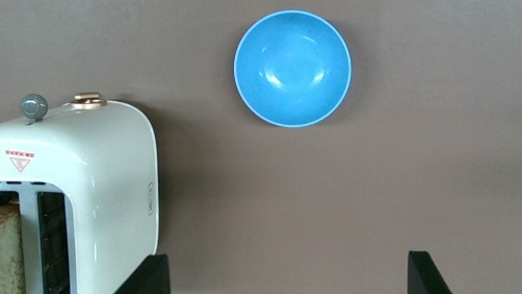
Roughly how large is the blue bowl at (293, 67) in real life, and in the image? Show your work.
True size: about 13.4 cm
Edge pixels: (292, 10), (292, 126)
Size in the image = 126 - 10 = 116 px
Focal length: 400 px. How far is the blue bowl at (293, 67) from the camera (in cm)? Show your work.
Distance from the camera = focal length * true size / size in the image = 400 * 13.4 / 116 = 46.2 cm
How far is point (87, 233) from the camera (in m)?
0.380
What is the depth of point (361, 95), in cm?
52.6
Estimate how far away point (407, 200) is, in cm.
55.0
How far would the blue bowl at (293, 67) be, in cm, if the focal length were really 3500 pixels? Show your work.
Distance from the camera = focal length * true size / size in the image = 3500 * 13.4 / 116 = 404.3 cm
